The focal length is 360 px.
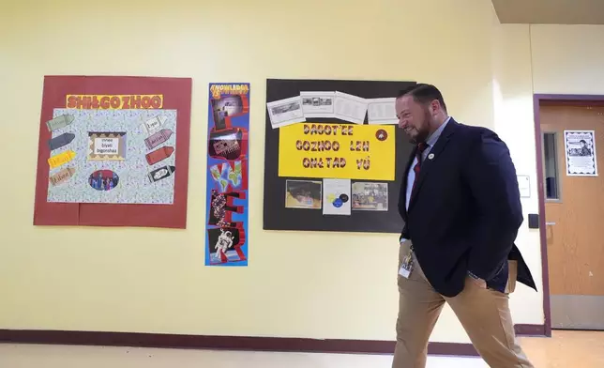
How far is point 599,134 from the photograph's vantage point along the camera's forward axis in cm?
319

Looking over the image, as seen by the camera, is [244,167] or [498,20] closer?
[244,167]

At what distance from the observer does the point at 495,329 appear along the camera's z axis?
4.29ft

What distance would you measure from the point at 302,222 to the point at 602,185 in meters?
2.72

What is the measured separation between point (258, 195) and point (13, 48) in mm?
2186

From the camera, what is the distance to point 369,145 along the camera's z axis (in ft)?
8.42

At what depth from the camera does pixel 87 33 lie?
2.71 metres

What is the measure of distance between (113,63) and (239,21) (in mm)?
993

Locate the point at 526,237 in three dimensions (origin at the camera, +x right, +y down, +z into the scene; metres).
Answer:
(1.88, 0.44, 2.99)

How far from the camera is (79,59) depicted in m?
2.70

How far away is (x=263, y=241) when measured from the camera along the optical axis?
2.55 metres

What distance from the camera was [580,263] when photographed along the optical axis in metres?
3.11

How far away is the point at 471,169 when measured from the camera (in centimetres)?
132

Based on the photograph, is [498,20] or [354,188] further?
[498,20]

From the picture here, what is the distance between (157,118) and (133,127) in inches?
7.2

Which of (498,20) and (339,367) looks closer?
(339,367)

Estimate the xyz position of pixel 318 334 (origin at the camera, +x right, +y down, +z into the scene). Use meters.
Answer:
(0.11, 1.04, 2.49)

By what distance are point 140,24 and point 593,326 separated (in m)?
4.44

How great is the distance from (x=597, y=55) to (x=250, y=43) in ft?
9.74

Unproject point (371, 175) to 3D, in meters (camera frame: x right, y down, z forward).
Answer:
(0.50, -0.06, 2.56)

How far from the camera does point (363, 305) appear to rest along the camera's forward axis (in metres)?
2.51
